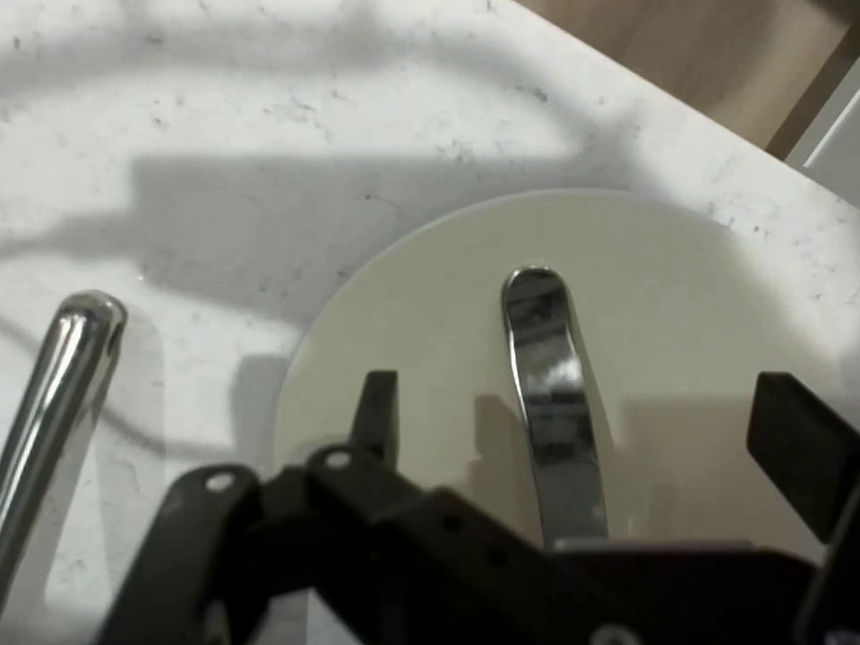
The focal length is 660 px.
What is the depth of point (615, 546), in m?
0.097
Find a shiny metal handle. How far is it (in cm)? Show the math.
Position in the image: (537, 303)
Edge pixels: (522, 410), (586, 398)
Span in pixels = sqrt((586 - 522)^2 + (410 - 398)^2) = 65 px
Physical span ≈ 2.1 cm
Distance from the camera = focal length * physical span / span in pixels = 660 * 2.1 / 65 = 21.3 cm
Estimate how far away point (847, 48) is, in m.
1.064
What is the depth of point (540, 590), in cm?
7.7
